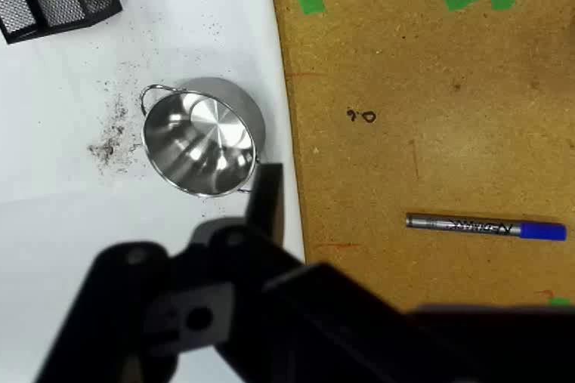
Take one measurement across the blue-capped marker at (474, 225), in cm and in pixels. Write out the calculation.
Actual size ≈ 16.3 cm
Edges: (405, 221), (567, 232)
Apparent size = sqrt((567 - 405)^2 + (232 - 221)^2) = 162 px
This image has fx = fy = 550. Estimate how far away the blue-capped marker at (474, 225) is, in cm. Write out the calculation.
Depth = focal length * actual size / apparent size = 550 * 16.3 / 162 = 55.3 cm
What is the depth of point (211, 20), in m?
0.552
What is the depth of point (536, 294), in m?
0.611
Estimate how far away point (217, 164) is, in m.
0.601
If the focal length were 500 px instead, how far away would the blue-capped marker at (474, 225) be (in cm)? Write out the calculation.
Depth = focal length * actual size / apparent size = 500 * 16.3 / 162 = 50.3 cm
